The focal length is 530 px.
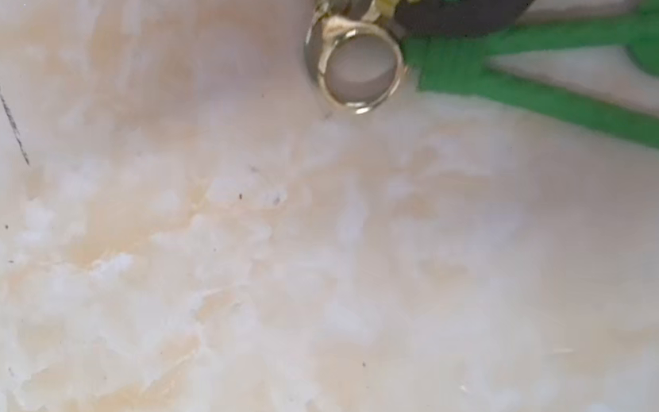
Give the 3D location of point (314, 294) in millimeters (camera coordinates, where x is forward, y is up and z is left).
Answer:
(167, -25, 6)

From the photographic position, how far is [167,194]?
16.7 cm

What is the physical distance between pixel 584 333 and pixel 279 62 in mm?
106

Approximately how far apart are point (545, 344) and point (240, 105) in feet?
0.340

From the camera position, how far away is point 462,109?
16.3 cm

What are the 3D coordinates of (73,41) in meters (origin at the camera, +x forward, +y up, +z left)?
(0.167, 0.053, 0.085)

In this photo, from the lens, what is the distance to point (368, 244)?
0.165 metres

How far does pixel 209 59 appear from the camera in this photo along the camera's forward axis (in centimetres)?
16.5

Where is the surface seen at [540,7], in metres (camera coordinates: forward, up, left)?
(0.161, 0.046, -0.049)

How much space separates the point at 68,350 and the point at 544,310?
0.145 metres

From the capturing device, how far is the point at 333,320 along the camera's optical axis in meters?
0.166

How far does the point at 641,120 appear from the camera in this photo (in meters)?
0.158

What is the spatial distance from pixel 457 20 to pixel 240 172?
67 millimetres

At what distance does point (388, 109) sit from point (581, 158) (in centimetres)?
4.8

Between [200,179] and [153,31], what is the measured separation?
47 mm

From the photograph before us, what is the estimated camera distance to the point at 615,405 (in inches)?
6.48

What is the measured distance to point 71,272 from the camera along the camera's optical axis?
16.9 cm

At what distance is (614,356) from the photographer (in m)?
0.164
